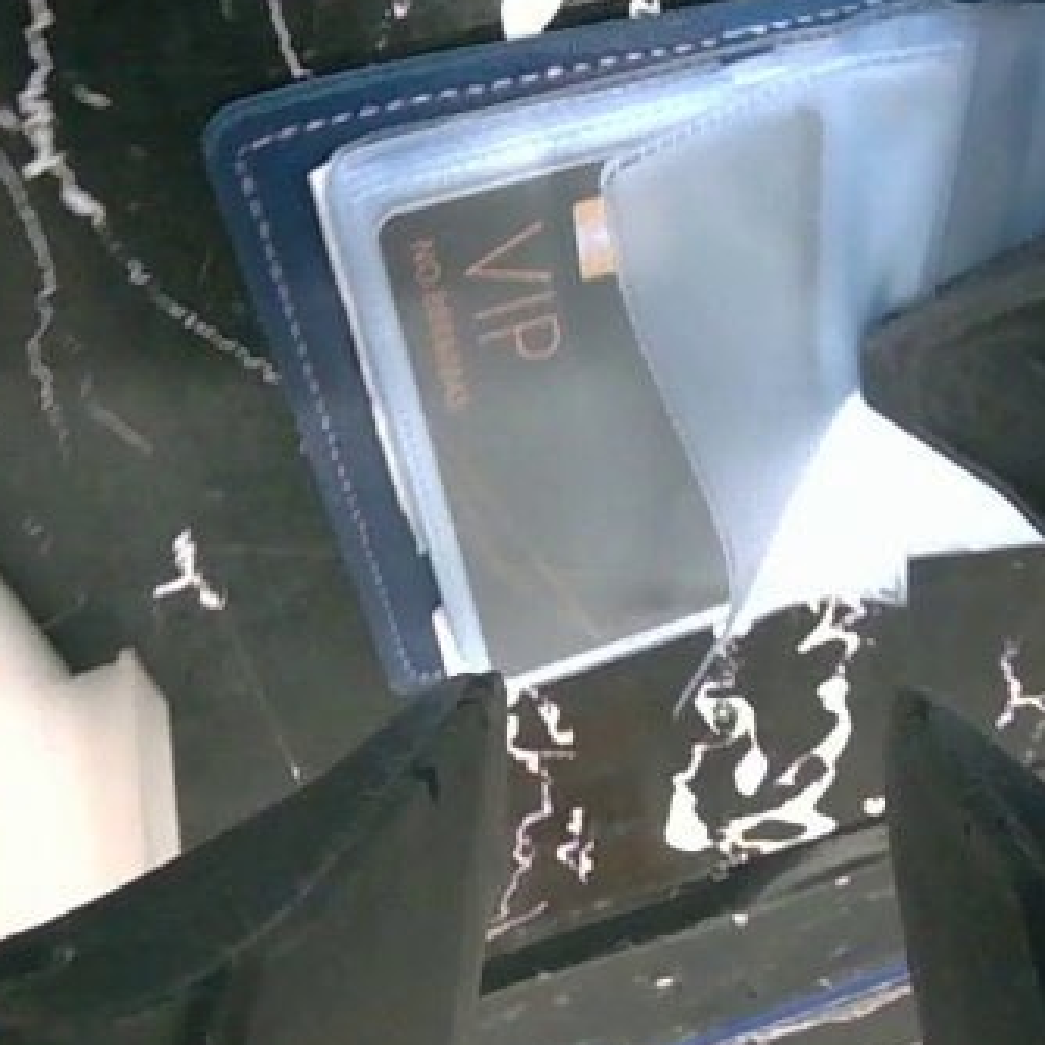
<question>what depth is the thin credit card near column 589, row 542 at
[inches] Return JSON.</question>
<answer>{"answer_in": 7.9}</answer>
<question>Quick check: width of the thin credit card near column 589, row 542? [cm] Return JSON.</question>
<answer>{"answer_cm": 3.1}</answer>
